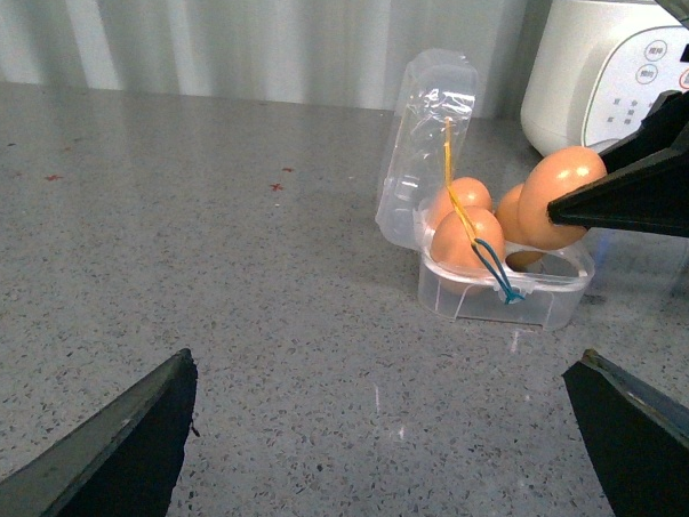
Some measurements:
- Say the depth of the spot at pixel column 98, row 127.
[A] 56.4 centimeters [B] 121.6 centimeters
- [A] 56.4 centimeters
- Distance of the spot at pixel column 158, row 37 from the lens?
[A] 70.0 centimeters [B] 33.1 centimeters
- [A] 70.0 centimeters
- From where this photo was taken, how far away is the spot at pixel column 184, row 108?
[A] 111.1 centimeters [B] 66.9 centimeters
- [B] 66.9 centimeters
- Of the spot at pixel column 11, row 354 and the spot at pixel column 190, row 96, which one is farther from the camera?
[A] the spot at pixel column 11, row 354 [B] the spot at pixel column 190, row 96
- [B] the spot at pixel column 190, row 96
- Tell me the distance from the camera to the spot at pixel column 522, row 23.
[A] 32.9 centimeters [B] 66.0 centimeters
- [B] 66.0 centimeters
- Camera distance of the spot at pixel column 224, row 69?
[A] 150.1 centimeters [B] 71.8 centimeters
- [B] 71.8 centimeters
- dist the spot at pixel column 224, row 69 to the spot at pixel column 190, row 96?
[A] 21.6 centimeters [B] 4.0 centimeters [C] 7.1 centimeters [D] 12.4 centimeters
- [C] 7.1 centimeters
